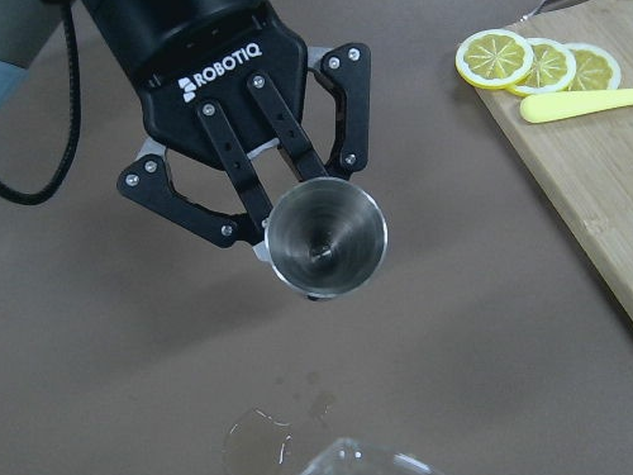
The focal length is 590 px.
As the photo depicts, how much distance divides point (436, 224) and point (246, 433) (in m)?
0.20

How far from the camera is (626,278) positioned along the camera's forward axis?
38.0cm

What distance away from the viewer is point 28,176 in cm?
47.5

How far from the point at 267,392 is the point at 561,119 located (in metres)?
0.29

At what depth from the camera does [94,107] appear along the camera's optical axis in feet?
1.65

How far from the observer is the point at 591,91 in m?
0.43

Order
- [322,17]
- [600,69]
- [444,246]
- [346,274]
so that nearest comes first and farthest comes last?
[346,274], [444,246], [600,69], [322,17]

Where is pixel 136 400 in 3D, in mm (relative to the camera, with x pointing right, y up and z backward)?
(-120, -108, -385)

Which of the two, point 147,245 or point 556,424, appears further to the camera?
point 147,245

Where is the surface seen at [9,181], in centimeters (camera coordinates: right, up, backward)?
(-24.9, 4.5, -47.5)

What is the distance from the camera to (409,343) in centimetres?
38.8

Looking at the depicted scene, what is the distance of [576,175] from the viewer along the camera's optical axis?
416 millimetres

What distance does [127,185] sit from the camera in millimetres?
276

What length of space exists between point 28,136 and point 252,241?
12.01 inches

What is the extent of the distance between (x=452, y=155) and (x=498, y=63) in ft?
0.26

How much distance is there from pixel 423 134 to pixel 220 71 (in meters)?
0.23

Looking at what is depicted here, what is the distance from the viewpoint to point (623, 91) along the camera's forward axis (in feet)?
1.42

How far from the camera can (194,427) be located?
0.38m

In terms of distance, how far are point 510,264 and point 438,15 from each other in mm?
242

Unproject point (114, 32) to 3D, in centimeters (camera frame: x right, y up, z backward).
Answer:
(-8.7, 8.8, -25.3)

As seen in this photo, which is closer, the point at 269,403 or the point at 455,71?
the point at 269,403

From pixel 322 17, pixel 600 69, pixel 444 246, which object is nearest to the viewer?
pixel 444 246

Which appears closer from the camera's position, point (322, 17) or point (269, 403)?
point (269, 403)
